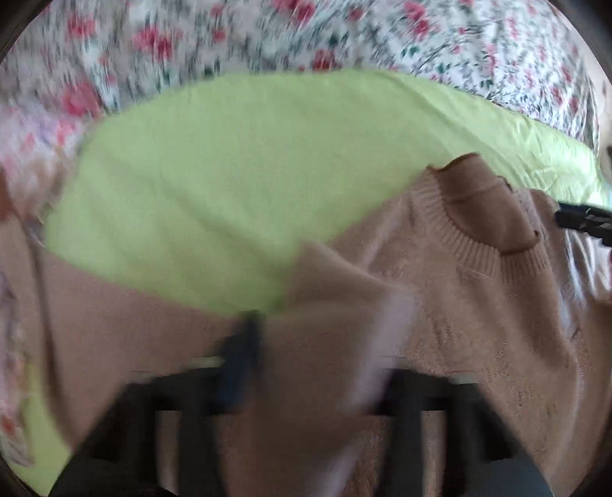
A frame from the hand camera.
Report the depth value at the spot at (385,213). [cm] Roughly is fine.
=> roughly 15 centimetres
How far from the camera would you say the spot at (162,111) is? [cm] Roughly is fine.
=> roughly 18 centimetres
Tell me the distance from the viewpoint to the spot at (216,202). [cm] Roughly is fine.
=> roughly 16 centimetres
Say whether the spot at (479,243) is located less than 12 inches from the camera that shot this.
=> yes
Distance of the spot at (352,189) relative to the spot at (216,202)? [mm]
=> roughly 98 millimetres
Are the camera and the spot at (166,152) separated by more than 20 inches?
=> no
